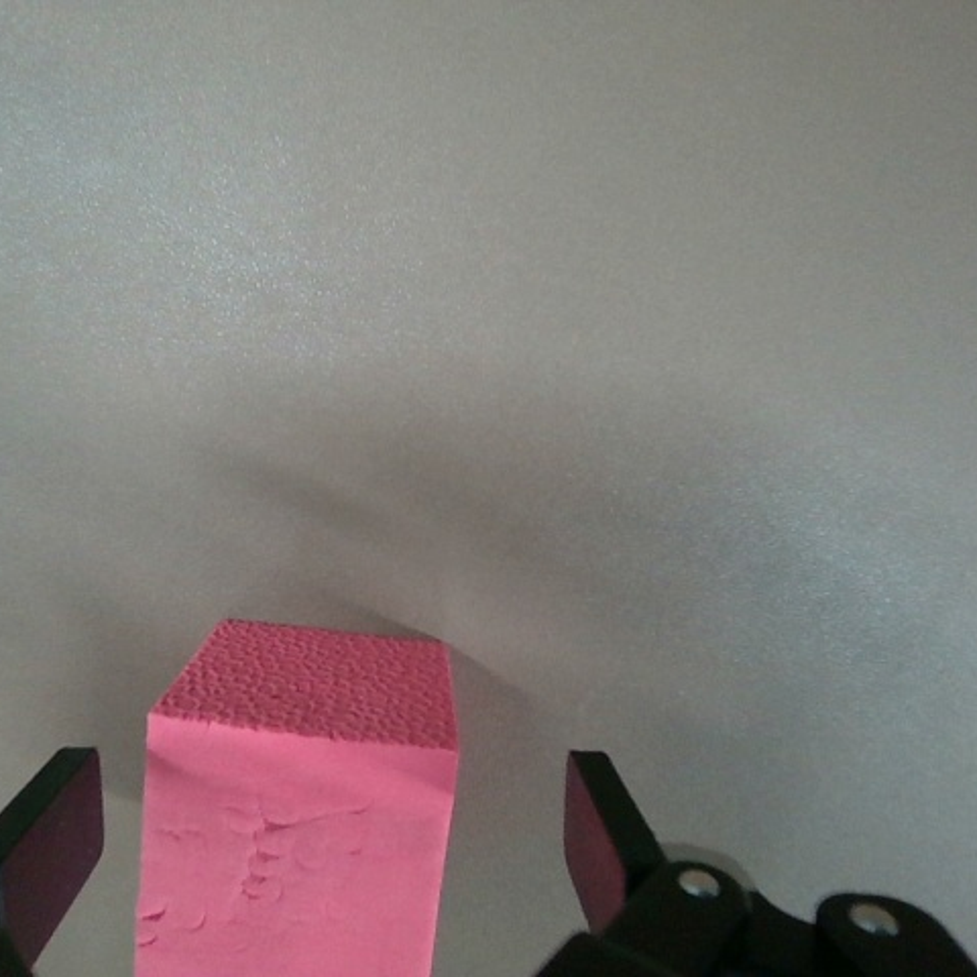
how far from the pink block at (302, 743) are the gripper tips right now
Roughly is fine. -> approx 2 centimeters
